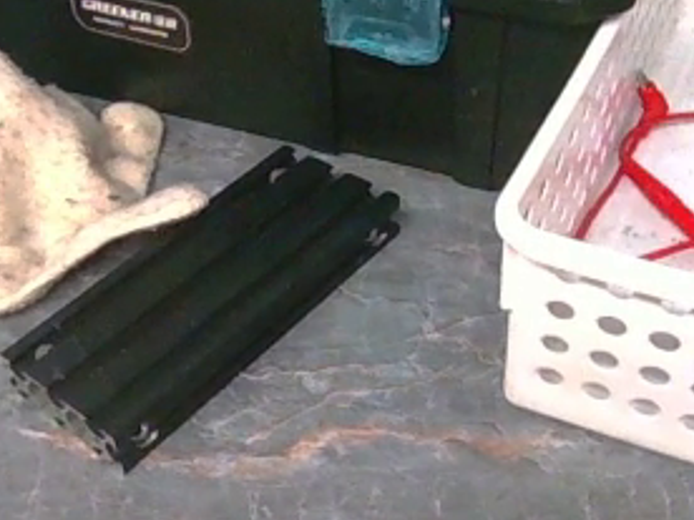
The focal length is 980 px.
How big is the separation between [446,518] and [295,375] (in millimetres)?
74

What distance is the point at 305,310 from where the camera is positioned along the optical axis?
1.160ft

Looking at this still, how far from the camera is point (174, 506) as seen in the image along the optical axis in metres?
0.297

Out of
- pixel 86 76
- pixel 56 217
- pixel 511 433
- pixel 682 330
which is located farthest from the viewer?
pixel 86 76

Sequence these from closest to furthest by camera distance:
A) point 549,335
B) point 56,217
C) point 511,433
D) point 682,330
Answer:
point 682,330
point 549,335
point 511,433
point 56,217

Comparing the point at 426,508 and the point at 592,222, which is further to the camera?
the point at 592,222

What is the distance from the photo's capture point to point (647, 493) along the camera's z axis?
300 millimetres

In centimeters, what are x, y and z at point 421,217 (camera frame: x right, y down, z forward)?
(2.9, -1.7, 39.5)

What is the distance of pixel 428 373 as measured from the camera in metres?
0.336

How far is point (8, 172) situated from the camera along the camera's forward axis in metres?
0.367

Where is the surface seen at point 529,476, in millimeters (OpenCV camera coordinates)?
(56, 67, 305)

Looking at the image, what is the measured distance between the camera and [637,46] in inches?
15.44

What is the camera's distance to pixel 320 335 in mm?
350

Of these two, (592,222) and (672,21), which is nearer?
(592,222)

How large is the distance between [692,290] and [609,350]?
1.60 inches

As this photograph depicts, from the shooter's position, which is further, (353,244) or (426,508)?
(353,244)

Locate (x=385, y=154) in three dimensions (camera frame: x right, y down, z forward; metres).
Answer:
(0.016, -0.044, 0.417)

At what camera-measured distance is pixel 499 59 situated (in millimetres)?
354

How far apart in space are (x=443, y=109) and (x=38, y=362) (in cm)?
18.1

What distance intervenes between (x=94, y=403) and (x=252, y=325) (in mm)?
61

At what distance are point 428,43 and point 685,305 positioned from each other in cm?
13.9

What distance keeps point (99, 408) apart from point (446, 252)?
147 millimetres

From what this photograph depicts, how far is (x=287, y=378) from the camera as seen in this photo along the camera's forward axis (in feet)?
1.101
